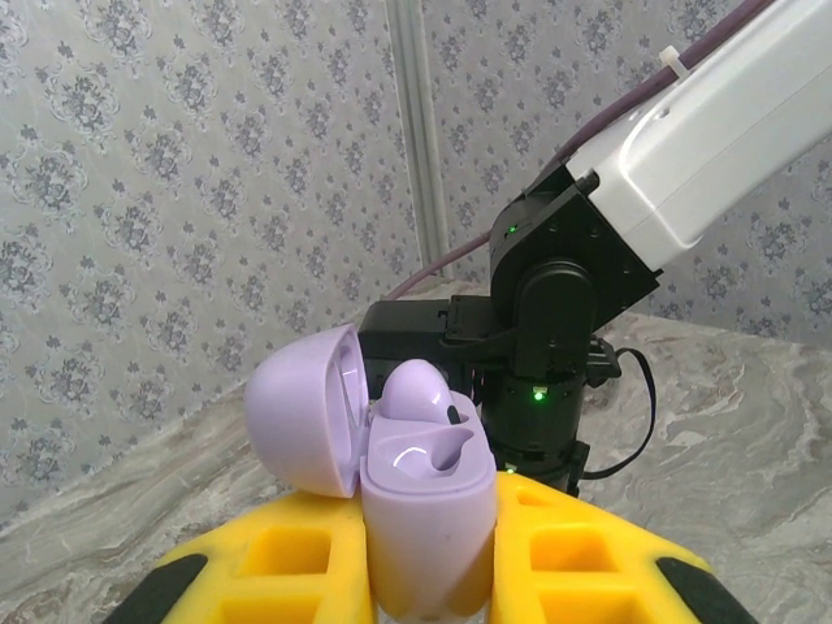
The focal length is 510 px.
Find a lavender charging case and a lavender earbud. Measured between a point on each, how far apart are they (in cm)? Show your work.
Lavender charging case: pixel (425, 475), depth: about 7.5 cm
Lavender earbud: pixel (417, 393), depth: about 9.2 cm
Difference across the image: about 1.0 cm
Depth difference = 9.2 - 7.5 = 1.7 cm
Distance = sqrt(difference across the image^2 + depth difference^2) = sqrt(1.0^2 + 1.7^2) = 2.0 cm
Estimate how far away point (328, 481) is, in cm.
7.1
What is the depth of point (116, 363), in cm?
57.1
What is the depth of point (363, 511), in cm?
7.2
